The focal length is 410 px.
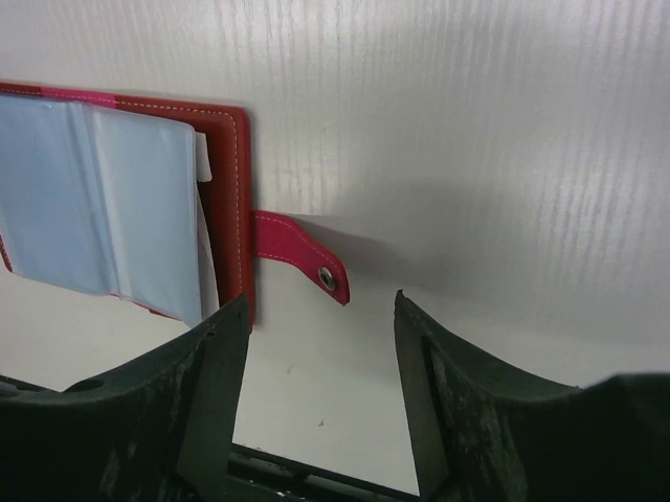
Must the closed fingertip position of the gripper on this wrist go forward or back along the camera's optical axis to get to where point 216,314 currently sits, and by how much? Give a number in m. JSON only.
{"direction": "back", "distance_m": 0.024}

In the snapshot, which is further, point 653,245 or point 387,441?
point 387,441

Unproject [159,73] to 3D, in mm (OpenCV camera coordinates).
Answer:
(-69, -70, 159)

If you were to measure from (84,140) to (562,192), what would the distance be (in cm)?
18.8

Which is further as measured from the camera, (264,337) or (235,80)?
(264,337)

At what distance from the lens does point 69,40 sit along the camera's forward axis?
0.165 metres

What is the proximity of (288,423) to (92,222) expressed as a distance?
0.142 m

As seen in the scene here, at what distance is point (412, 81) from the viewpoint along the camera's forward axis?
5.20 inches

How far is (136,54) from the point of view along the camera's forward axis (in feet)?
0.519

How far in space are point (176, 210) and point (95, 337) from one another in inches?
5.16

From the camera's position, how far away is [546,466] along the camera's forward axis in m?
0.048

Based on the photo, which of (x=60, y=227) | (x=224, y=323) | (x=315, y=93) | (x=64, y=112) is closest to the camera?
(x=224, y=323)

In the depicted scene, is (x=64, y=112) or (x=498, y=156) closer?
(x=498, y=156)

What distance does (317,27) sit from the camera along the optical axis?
13.4 centimetres

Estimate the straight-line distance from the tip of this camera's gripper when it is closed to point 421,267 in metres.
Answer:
0.042

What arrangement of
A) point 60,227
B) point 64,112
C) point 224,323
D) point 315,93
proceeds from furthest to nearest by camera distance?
point 60,227 > point 64,112 > point 315,93 > point 224,323

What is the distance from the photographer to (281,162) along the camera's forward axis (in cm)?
15.8

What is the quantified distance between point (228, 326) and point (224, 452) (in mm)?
35

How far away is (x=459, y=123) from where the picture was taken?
13.3 cm

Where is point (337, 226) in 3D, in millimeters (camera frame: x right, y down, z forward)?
(0, -11, 163)

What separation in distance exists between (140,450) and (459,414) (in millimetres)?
54

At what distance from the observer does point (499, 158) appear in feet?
0.438

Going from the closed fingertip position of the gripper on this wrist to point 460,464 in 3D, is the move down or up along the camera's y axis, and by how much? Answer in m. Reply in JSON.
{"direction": "down", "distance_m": 0.017}

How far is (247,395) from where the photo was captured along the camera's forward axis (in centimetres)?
22.2

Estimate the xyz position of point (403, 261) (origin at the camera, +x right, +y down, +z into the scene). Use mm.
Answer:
(26, 3, 160)

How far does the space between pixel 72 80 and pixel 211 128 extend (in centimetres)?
7.2

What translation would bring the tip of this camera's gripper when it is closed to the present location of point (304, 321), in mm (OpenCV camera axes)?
(-9, 12, 39)
